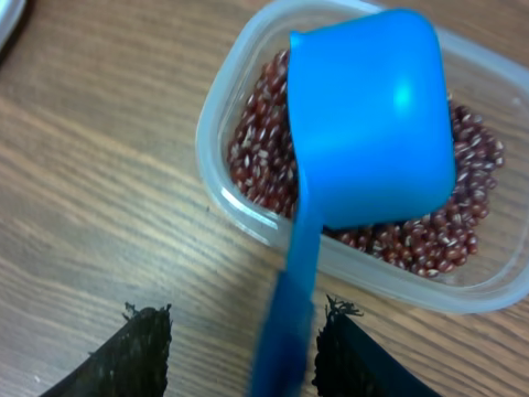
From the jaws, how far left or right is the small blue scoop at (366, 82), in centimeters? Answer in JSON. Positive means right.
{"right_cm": 4.0}
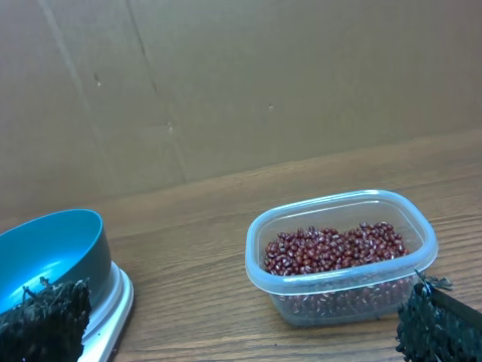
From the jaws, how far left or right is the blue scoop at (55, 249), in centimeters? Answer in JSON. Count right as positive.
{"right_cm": -23.8}
